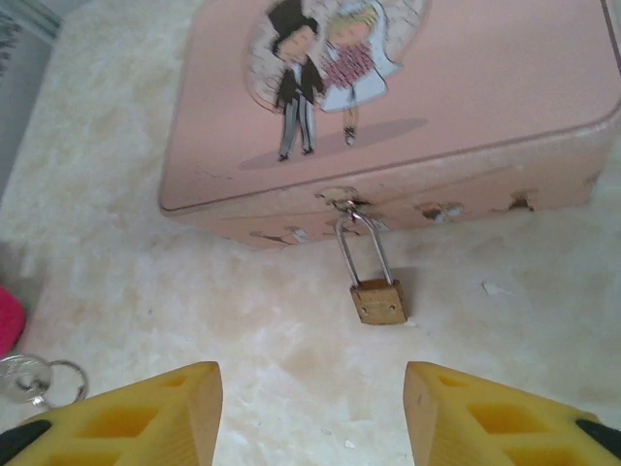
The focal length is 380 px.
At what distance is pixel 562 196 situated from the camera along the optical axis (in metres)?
0.20

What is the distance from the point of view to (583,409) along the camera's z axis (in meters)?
0.18

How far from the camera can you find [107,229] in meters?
0.41

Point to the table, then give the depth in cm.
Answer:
[195,302], 32.0 cm

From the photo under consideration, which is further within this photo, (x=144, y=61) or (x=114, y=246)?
(x=144, y=61)

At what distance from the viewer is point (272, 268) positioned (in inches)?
11.54

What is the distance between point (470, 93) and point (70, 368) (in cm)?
42.0

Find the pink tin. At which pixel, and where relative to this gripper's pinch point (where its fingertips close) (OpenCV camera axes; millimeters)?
(437, 108), offset (55, -92, 75)

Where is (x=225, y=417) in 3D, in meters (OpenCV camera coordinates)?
(-0.061, 0.130, 0.274)

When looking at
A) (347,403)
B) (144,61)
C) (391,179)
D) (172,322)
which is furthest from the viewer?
(144,61)

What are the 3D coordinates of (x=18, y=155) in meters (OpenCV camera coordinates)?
(-0.457, -0.127, 0.591)

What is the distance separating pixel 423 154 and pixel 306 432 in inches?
7.29

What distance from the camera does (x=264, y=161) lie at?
210 millimetres

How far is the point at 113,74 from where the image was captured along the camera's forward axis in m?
0.52

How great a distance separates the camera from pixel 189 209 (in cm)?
22.8

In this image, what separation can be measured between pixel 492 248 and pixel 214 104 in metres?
0.19

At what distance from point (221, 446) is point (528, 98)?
27.9 cm

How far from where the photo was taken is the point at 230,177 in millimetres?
219

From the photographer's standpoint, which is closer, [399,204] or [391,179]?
[391,179]
